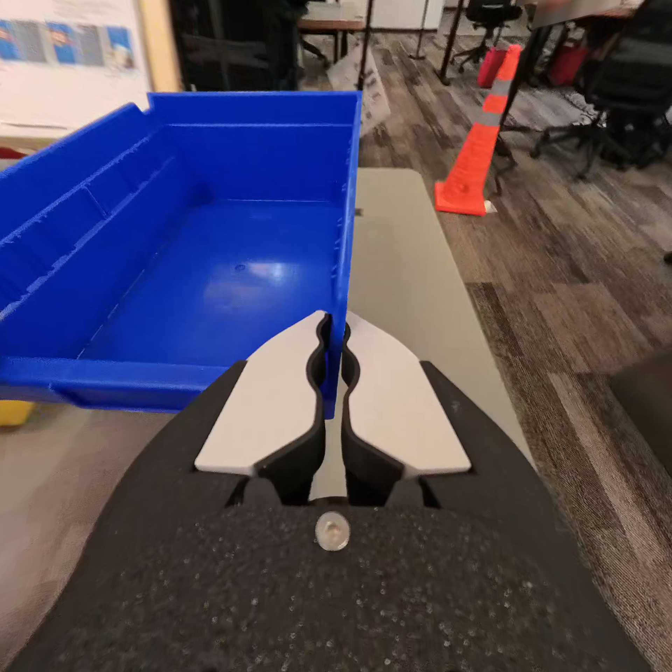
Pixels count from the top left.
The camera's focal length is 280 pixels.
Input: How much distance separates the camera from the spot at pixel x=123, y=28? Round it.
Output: The camera is 32 cm from the spot at pixel x=123, y=28.
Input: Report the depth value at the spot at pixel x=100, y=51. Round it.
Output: Roughly 33 cm from the viewpoint.
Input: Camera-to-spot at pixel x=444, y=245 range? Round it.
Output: Estimated at 45 cm.
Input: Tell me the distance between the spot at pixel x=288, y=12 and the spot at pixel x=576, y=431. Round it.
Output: 205 cm
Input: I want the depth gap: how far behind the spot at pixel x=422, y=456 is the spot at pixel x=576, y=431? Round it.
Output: It's 90 cm farther away.
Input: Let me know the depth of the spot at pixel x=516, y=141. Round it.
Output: Maybe 238 cm.
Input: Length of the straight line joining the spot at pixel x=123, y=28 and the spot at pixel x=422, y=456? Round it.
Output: I get 53 cm.
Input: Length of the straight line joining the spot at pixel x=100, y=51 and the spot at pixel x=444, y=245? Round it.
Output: It comes to 50 cm.
